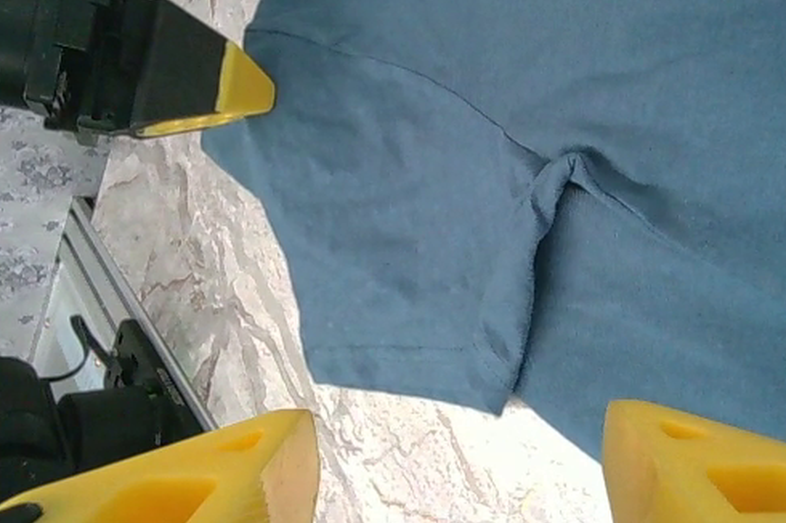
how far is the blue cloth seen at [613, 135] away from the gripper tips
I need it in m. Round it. approximately 0.17 metres
